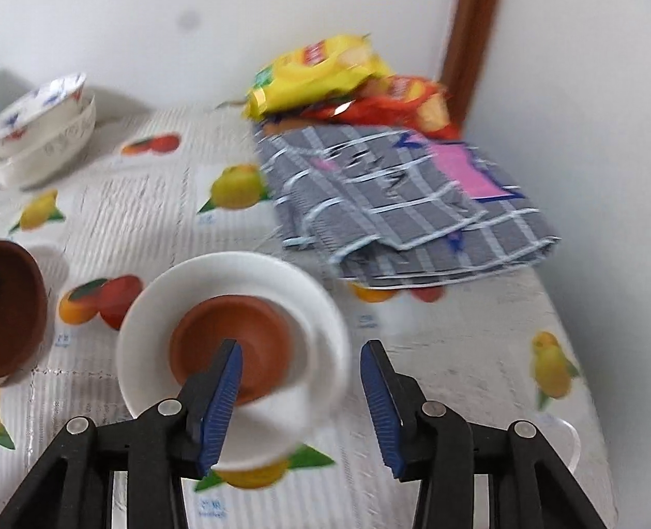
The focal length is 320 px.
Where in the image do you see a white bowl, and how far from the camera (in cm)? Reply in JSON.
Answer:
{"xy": [202, 287], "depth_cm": 18.4}

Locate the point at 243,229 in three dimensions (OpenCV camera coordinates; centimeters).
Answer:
(-7.3, -3.2, 27.8)

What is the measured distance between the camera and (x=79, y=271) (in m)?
0.225

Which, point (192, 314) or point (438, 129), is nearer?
point (192, 314)

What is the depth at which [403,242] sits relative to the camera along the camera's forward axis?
0.241 metres

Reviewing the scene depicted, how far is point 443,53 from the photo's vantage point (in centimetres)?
46.7

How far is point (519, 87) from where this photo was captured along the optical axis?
37.2cm

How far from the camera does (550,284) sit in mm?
387

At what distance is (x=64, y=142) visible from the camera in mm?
268

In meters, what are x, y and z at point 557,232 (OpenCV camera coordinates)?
(0.333, -0.046, 0.365)

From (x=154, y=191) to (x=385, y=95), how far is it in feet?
0.993

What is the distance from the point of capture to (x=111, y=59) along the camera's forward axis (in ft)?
1.093

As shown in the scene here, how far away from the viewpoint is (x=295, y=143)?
0.293m

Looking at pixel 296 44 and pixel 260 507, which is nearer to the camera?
pixel 260 507

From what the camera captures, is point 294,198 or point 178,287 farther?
point 294,198

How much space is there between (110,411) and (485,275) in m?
0.324

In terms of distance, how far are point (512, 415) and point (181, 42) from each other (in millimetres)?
596

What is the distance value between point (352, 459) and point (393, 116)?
36.4 centimetres
